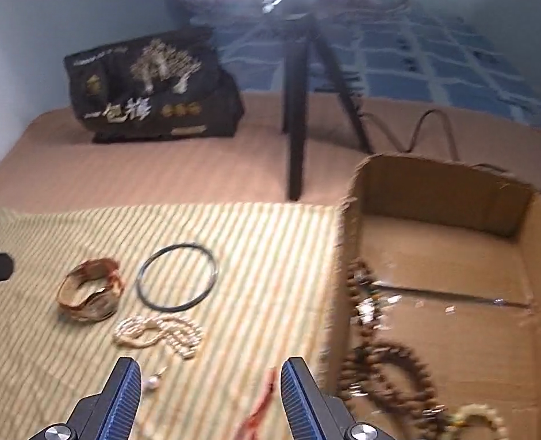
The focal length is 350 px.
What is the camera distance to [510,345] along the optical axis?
20.5 centimetres

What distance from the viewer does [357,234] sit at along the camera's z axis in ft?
0.887

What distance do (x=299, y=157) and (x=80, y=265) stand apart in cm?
22.9

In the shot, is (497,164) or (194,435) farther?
(497,164)

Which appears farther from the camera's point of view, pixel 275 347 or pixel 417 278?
pixel 417 278

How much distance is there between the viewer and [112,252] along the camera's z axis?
31.2 centimetres

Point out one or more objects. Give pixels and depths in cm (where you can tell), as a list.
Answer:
- small earring [154, 382]: 21.3 cm
- cream bead bracelet [477, 421]
- cardboard box [436, 191]: 27.6 cm
- red cord [252, 421]

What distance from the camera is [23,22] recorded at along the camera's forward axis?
50.3cm

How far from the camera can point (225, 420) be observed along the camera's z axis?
0.194 m

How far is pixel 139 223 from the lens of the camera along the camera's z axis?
0.338 metres

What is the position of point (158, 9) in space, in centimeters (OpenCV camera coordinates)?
(-31.5, -68.3, 94.1)

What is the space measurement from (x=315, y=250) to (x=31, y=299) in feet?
0.887

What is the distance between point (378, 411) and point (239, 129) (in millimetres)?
376

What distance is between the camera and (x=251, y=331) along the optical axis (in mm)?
242

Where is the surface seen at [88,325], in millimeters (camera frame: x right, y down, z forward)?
(-149, 84, 254)

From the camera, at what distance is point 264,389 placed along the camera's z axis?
8.19 inches

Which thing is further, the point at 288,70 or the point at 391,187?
the point at 288,70

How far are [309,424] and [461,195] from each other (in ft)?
0.843
